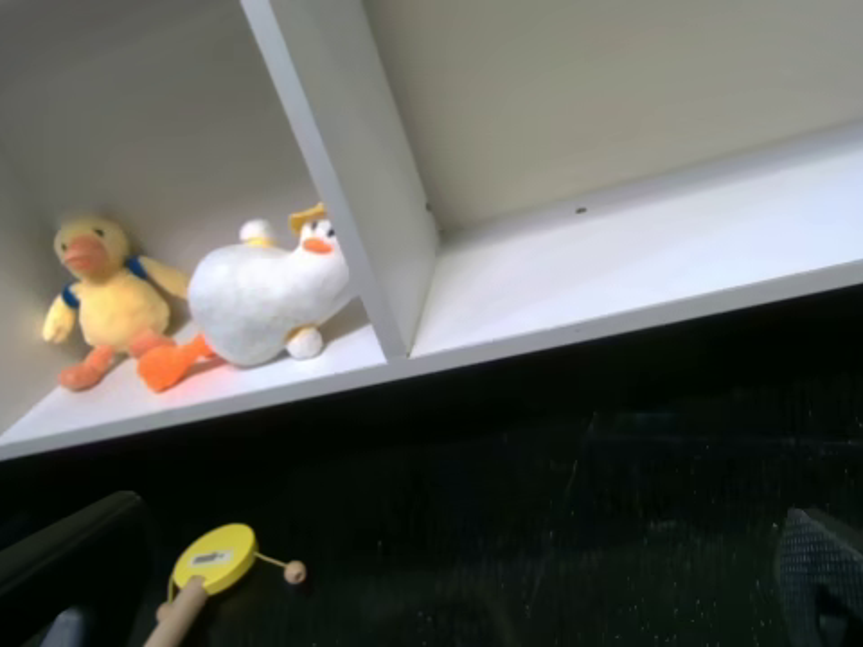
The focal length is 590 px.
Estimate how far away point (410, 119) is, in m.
0.45
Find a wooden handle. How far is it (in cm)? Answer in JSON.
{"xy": [180, 613], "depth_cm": 31.3}
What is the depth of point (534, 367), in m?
0.44
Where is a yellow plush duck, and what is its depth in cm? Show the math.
Position in the image: (117, 302)
Endpoints: (56, 298), (170, 313)
Span in the image = √((170 − 56)² + (313 − 298)²) = 115 px
Real span ≈ 8.7 cm
Distance = focal length × real span / span in the image = 590 × 8.7 / 115 = 44.6 cm
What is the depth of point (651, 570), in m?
0.27
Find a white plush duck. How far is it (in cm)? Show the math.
Position in the image: (265, 290)
Endpoints: (225, 248), (254, 363)
Span in the image = √((254 − 225)² + (363 − 248)²) = 119 px
Real span ≈ 7.2 cm
Distance = focal length × real span / span in the image = 590 × 7.2 / 119 = 35.7 cm
